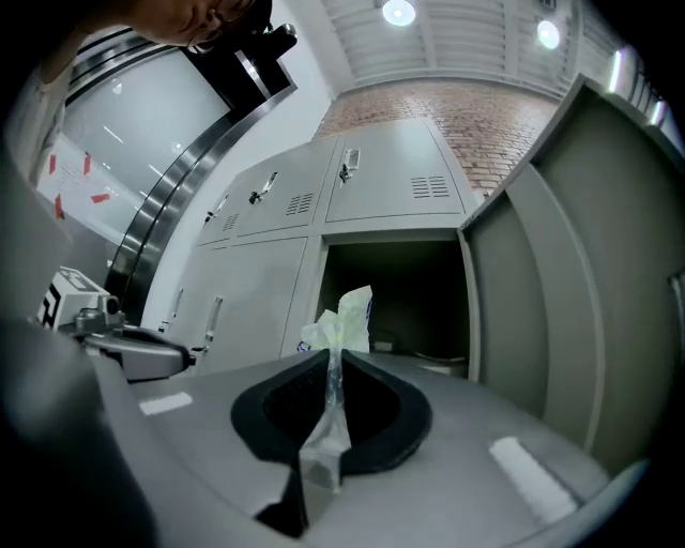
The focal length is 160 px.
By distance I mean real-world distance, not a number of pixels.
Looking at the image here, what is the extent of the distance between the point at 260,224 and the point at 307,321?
300 millimetres

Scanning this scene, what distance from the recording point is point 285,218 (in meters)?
0.37

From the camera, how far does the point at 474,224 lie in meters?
0.20

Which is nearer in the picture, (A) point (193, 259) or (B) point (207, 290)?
(B) point (207, 290)

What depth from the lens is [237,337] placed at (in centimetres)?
27.9

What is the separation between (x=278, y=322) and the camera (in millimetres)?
263

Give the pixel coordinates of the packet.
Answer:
(345, 319)

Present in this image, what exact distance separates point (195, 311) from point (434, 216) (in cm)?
62.5

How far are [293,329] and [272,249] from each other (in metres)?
0.18

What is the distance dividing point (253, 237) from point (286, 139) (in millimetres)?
1218

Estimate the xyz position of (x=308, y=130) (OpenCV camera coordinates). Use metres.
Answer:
(-0.353, -1.494, 1.364)

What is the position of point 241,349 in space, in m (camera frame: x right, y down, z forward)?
(-0.195, 0.150, 0.265)

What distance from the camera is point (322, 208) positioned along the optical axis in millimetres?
339

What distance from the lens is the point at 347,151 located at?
409 mm

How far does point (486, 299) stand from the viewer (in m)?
0.17

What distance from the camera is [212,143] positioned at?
574 millimetres

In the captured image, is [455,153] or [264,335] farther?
[455,153]

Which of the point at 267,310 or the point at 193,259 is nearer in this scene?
the point at 267,310
